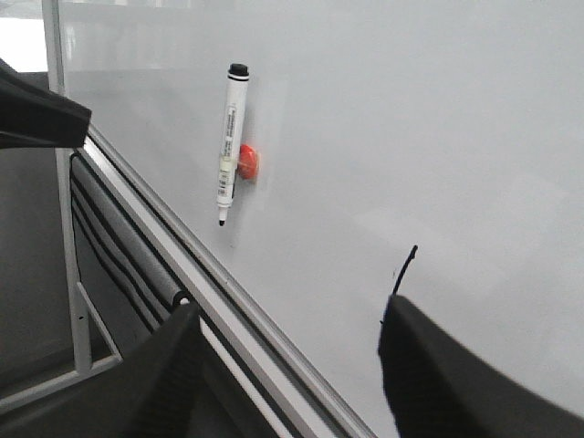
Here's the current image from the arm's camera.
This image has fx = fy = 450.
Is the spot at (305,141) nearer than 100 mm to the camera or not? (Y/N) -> N.
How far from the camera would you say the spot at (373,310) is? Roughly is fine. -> Estimated at 29 cm.
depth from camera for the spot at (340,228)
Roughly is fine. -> Somewhere near 30 cm.
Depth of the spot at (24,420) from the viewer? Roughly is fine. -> 106 cm or so.
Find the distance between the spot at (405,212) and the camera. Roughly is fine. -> About 26 cm from the camera.
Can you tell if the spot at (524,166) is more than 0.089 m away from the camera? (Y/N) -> Y.
